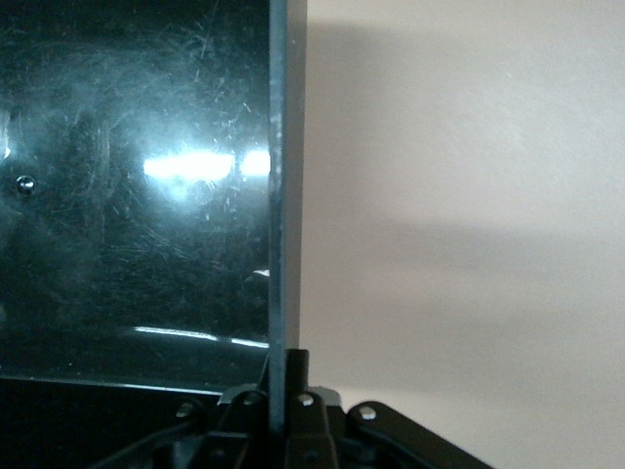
Question: Point (491,304) — depth?
Answer: Approx. 0.285 meters

Question: What depth does the camera see point (444,23) at?
Answer: Approx. 0.245 meters

Question: how far is point (460,121) from point (347,177) in real life
Answer: Approx. 0.086 meters

Question: Estimate the distance from the camera to point (101,103).
Answer: Approx. 0.205 meters

Question: What's the distance to point (476,311) from the camera position?
Answer: Approx. 0.286 meters

